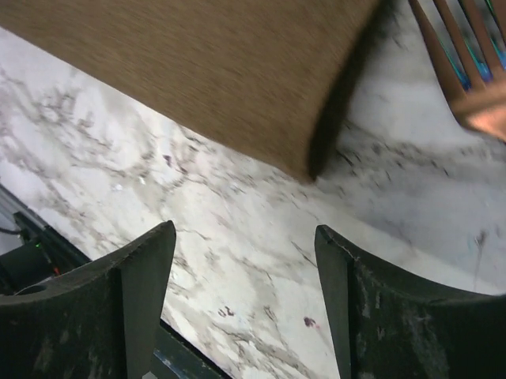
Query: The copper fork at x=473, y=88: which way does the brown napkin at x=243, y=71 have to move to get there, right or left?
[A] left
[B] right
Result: B
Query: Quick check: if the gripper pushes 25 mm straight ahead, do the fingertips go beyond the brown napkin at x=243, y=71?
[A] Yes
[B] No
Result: B
